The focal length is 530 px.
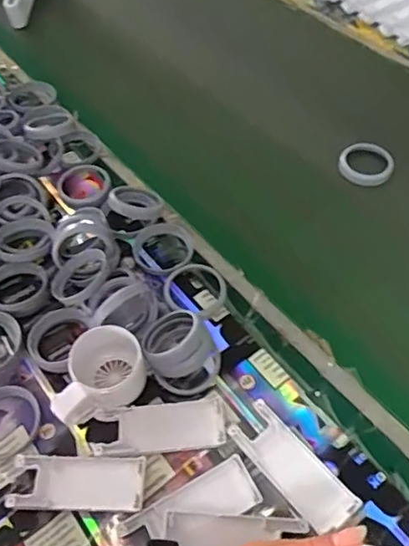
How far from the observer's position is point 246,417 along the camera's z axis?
0.44 metres

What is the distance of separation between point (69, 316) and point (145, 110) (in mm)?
645

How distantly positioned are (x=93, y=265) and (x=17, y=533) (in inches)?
9.30

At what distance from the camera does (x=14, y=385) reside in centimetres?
46.9

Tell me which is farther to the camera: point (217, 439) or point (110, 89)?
point (110, 89)

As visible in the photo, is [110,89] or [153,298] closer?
[153,298]

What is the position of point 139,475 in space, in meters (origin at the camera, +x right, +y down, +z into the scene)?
(-0.051, 0.158, 0.422)

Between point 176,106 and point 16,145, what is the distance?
1.645ft

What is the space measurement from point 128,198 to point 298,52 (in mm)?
590

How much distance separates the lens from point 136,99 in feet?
3.34

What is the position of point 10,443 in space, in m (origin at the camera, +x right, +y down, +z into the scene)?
(-0.164, 0.144, 0.453)

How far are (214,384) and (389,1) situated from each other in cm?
64.2

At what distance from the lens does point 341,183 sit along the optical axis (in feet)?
2.88

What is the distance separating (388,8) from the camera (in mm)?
764

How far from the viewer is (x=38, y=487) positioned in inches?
16.59

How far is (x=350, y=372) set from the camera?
0.47m

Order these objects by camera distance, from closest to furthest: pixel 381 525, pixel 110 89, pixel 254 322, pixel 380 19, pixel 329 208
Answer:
1. pixel 381 525
2. pixel 254 322
3. pixel 380 19
4. pixel 329 208
5. pixel 110 89

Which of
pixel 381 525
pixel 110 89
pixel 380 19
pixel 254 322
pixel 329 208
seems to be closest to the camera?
pixel 381 525

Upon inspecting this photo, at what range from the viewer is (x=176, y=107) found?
105.1cm

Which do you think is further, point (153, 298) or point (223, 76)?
point (223, 76)

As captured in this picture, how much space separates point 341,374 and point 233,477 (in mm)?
129

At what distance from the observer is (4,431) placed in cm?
45.9

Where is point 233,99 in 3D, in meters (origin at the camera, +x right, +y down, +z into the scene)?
(0.058, -0.346, 1.050)
